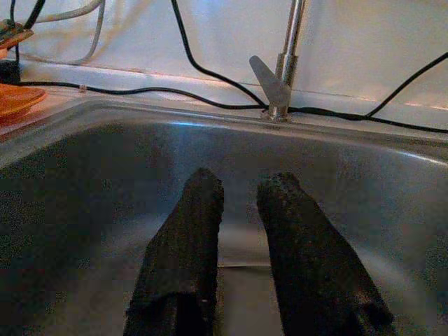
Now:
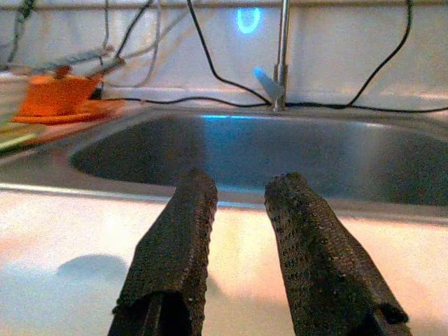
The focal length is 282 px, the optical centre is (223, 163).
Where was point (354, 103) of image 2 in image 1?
[375, 115]
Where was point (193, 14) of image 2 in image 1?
out of view
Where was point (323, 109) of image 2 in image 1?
[335, 121]
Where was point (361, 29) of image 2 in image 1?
[401, 13]
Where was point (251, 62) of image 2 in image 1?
[244, 46]
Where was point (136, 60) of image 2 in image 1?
[77, 25]
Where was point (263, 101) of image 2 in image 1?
[256, 103]
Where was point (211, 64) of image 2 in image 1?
[186, 44]
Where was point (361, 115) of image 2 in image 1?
[390, 137]
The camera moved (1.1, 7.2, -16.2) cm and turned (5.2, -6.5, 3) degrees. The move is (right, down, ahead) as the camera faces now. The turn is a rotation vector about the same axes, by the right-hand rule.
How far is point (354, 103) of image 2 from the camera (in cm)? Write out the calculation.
In image 1: (375, 115)
Lens distortion: small
Corrected for the turn = (375, 115) rotated by (-5.2, 6.5, -3) degrees = (414, 129)
Disparity in x = 414 − 354 = 60 px
Pixels from centre = 414 − 223 = 191 px
Depth = (focal length × move right − pixels from centre × move ahead) / disparity = (282 × 1.1 − 191 × (-16.2)) / 60 = (310.2 − (-3094.2)) / 60 = 3404.4 / 60 = 56.7 cm
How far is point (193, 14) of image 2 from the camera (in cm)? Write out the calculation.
In image 1: out of view, so can't triangulate
Depth by eye ≈ 49.0 cm
